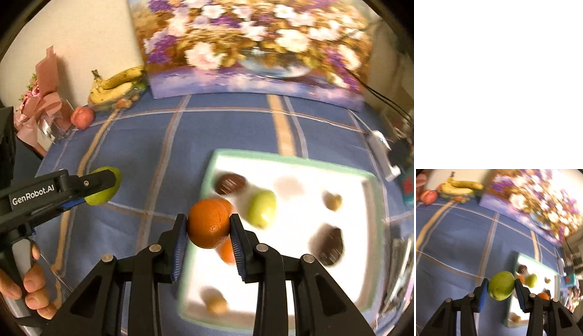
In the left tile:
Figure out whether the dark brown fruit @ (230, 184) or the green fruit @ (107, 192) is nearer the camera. the green fruit
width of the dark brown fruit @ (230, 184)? 27 millimetres
